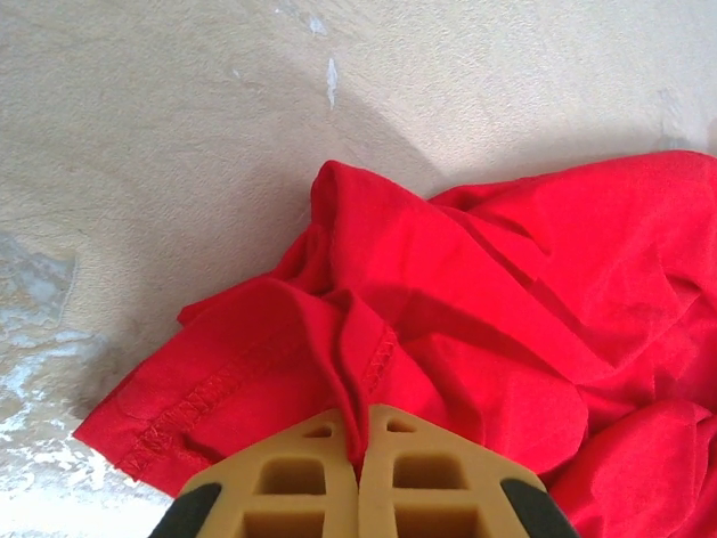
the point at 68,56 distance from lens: 103 millimeters
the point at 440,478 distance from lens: 73 millimeters
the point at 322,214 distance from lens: 136 millimeters
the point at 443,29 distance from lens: 162 millimeters
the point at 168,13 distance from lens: 113 millimeters
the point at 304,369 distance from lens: 116 millimeters
